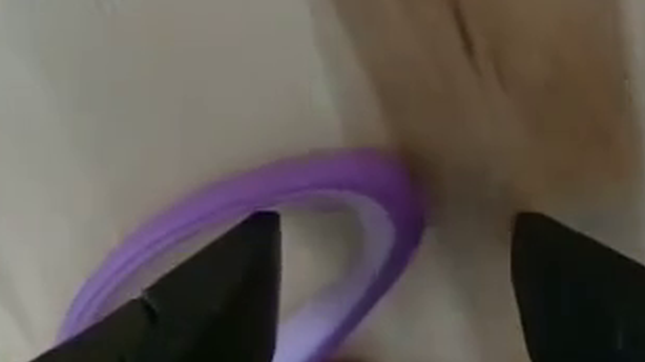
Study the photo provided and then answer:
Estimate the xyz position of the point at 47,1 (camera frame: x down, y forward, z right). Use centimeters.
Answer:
(-2.6, 9.6, -3.9)

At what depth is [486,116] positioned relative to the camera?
0.10 metres

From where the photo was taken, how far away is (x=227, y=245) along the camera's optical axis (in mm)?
91

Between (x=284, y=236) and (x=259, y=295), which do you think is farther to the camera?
(x=284, y=236)

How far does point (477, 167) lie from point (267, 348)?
40 millimetres

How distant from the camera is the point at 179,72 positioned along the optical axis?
9.9 centimetres

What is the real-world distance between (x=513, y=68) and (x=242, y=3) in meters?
0.04

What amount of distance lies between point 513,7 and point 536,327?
4.4 cm

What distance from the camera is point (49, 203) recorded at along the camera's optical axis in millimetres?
111

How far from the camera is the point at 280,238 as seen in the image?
0.10 meters

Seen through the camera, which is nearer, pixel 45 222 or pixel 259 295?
pixel 259 295

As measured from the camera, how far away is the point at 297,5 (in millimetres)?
94

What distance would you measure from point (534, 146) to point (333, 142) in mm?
30

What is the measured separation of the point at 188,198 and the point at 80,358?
0.155ft

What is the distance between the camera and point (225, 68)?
3.88 inches

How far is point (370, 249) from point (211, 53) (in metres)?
0.04

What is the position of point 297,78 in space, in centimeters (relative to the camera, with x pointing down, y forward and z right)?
(-1.5, 9.8, -0.4)

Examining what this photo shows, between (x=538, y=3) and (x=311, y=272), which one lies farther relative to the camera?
(x=311, y=272)

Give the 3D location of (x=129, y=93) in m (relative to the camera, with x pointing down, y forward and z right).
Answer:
(-0.013, 0.102, -0.029)

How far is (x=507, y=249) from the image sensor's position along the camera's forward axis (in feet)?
0.36

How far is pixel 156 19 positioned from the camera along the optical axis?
0.10 meters
